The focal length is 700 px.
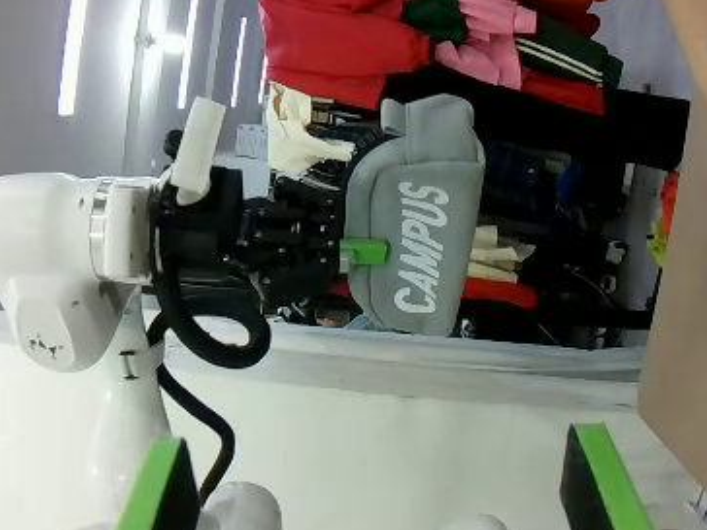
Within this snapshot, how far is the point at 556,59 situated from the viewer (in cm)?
174.7

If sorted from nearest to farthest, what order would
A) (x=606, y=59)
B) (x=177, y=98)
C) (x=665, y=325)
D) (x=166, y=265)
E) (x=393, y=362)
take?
(x=166, y=265)
(x=665, y=325)
(x=606, y=59)
(x=393, y=362)
(x=177, y=98)

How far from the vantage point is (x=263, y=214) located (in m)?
0.54

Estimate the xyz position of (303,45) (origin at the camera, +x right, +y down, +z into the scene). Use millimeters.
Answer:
(-132, -576, 1785)

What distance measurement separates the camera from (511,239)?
1.99 m

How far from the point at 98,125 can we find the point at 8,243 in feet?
10.86

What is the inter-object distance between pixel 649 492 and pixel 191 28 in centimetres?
438.4

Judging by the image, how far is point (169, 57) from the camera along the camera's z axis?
4613mm

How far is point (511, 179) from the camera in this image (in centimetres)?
187.2

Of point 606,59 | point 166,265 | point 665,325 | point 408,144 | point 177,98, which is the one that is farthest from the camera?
point 177,98

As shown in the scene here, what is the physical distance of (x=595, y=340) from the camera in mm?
2813

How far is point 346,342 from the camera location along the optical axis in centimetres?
231.0

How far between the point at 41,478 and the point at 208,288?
1690mm

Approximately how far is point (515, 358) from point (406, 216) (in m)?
1.90

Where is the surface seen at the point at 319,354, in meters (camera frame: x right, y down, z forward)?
(-0.105, 0.276, 2.158)

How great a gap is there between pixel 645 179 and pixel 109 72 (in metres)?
2.78

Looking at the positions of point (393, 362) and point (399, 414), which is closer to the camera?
point (399, 414)

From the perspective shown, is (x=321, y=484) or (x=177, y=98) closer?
(x=321, y=484)

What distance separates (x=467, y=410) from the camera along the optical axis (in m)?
1.89

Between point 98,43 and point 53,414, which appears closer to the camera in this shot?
point 53,414

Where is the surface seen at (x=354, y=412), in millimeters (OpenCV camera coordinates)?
(2, 399, 1870)

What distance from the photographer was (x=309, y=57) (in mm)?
1788

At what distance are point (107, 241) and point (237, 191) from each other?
0.351 ft
